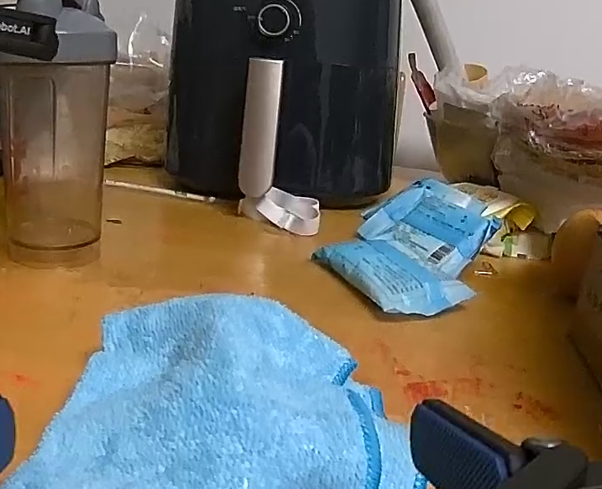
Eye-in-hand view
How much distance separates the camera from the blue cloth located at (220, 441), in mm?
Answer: 202 mm, roughly.
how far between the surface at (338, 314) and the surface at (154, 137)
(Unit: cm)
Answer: The distance is about 54.6 cm.
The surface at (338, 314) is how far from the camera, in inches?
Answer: I'd say 16.4 in.
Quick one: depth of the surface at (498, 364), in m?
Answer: It's about 0.367 m away.
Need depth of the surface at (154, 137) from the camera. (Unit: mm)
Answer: 869 mm or so.
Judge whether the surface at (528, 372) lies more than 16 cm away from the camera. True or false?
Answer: true
